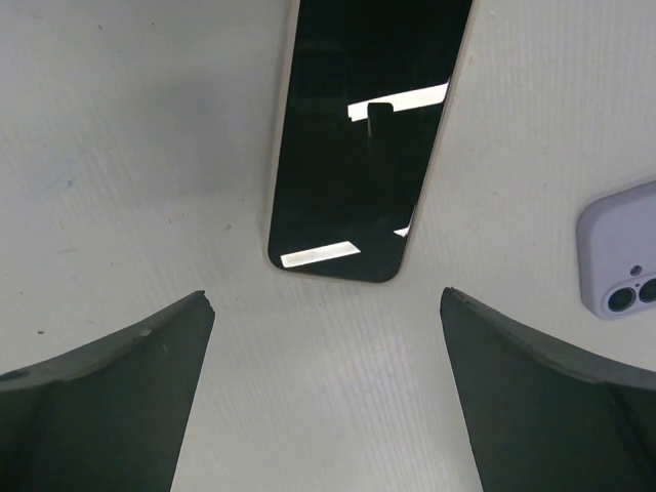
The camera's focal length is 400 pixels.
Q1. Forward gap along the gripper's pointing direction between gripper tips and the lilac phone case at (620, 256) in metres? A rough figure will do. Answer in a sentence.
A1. The fingertips would draw even with the lilac phone case after a forward move of 0.05 metres.

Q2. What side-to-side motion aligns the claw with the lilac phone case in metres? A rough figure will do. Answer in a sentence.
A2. The sideways correction needed to align the end effector with the lilac phone case is 0.16 metres right.

